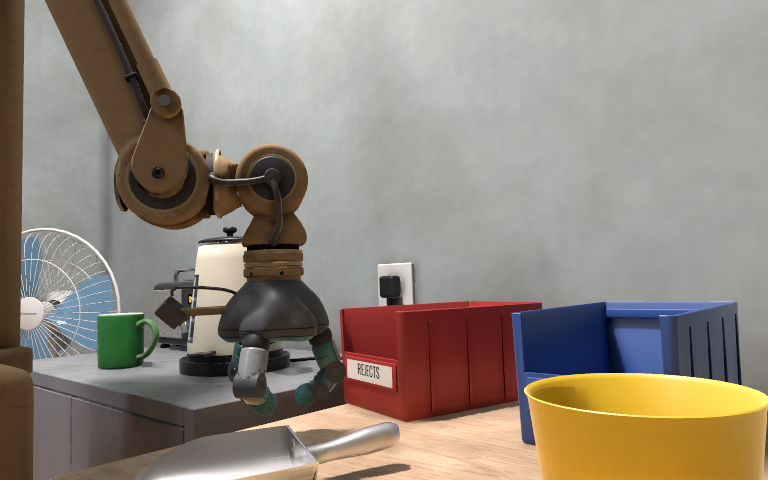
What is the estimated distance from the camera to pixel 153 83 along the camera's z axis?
50.4cm

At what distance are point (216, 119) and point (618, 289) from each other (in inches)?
43.18

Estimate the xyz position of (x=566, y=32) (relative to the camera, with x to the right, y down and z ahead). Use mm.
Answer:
(270, -307, 854)

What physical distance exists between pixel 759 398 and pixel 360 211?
33.25 inches

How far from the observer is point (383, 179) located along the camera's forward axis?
109.1cm

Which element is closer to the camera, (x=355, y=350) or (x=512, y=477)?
(x=512, y=477)

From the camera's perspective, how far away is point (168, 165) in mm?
516

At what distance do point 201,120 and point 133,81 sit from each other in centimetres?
105.6

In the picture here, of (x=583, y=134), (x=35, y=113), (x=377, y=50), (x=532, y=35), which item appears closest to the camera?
(x=583, y=134)

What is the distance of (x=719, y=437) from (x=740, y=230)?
488 millimetres

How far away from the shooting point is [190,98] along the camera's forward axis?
1.583m

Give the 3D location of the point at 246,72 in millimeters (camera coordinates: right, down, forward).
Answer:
(-335, -408, 1407)

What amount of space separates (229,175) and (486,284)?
20.04 inches

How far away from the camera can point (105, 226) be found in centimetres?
192.0

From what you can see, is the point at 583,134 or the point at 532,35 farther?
the point at 532,35

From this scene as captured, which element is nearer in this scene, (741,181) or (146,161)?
(146,161)

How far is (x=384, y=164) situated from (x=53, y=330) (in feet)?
3.282

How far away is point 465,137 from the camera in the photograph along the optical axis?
0.969 m

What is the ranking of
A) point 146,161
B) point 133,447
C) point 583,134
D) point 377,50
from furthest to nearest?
point 377,50, point 583,134, point 133,447, point 146,161

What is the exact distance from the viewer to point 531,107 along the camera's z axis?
2.915 feet

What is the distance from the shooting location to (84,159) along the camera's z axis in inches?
74.23

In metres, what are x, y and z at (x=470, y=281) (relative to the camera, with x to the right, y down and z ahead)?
(0.143, 0.069, 0.953)

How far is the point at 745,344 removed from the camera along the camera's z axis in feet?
2.261
